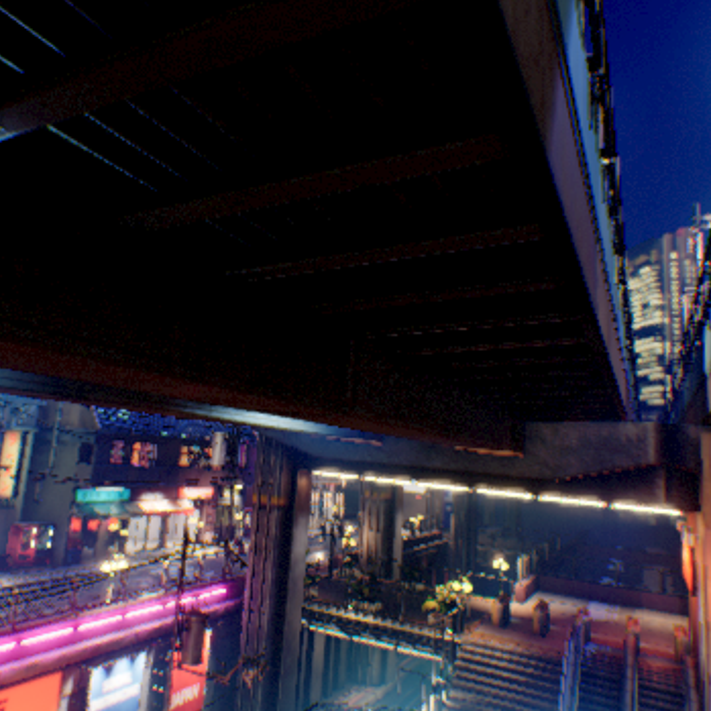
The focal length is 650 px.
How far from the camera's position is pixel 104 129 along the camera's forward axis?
15.2 ft

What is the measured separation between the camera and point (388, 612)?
3176 cm

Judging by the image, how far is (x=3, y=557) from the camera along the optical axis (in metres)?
31.9

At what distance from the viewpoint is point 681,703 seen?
2601 cm

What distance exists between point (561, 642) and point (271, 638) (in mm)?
12375

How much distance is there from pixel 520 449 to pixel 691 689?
10052 millimetres

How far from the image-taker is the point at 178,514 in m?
44.3

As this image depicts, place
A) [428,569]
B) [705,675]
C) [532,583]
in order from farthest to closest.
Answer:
[428,569] > [532,583] > [705,675]

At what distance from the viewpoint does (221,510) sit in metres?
51.0

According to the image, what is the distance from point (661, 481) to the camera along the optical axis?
24.9 meters

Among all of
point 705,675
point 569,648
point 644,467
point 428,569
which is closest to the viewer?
point 705,675

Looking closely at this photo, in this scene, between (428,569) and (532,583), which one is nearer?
(532,583)

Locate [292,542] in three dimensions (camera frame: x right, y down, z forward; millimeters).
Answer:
(-3035, 8311, 29622)

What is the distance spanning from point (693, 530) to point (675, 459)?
4959mm

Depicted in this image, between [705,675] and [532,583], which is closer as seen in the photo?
[705,675]

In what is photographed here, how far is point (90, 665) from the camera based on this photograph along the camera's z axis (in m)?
21.8

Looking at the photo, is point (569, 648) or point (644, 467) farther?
point (569, 648)

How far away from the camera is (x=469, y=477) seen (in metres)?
27.3

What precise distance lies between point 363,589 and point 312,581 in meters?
3.10

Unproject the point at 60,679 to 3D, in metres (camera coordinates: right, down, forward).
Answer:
(-9.52, 10.30, 20.44)

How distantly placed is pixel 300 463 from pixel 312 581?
22.6 ft

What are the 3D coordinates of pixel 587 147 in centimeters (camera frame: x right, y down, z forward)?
(261, -241, 775)

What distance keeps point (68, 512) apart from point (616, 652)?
1069 inches
